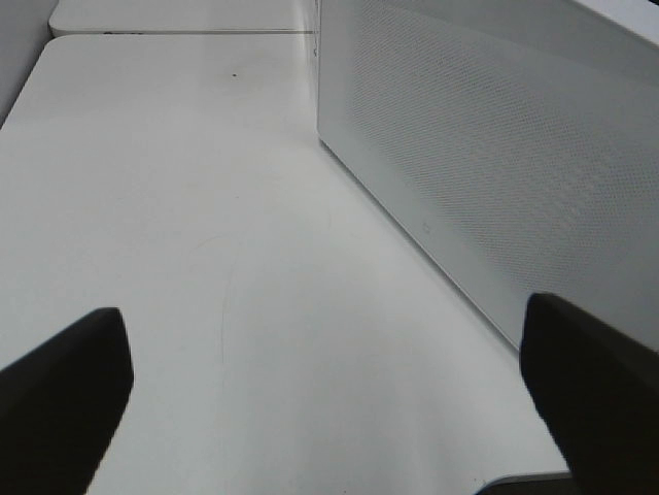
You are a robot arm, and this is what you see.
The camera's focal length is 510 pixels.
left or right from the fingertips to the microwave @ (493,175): Right.
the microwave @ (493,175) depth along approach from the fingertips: 224 mm.
